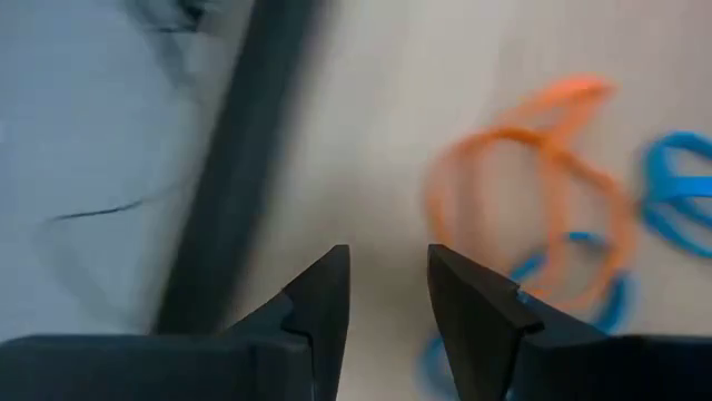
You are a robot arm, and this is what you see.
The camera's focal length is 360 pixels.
Prompt: How far is the surface at [545, 168] from me, looking through this camera in mm? No need to be exact.
Response: 113

Prompt: Find the distance between the surface at [179, 45] and the surface at [484, 128]. [mm] No need to be exact.
Response: 96

Prompt: Estimate how far the surface at [439, 363] lies from the surface at [545, 168] in the physical scene. [mm] No need to be exact.
Response: 69

Prompt: distance camera the surface at [179, 45]
[mm] No need to be exact.
Response: 107

Prompt: I need to know if the surface at [439, 363] is closer than 56 mm to the camera. (Y/N)
Response: N

Prompt: distance from the surface at [312, 18] to the surface at [561, 236] in mm? No need to be exact.
Response: 103

Prompt: The surface at [312, 18] — depth in mm? No need to be exact.
Response: 110

Prompt: Let me know the depth of the surface at [561, 236]. [mm] No need to be exact.
Response: 113

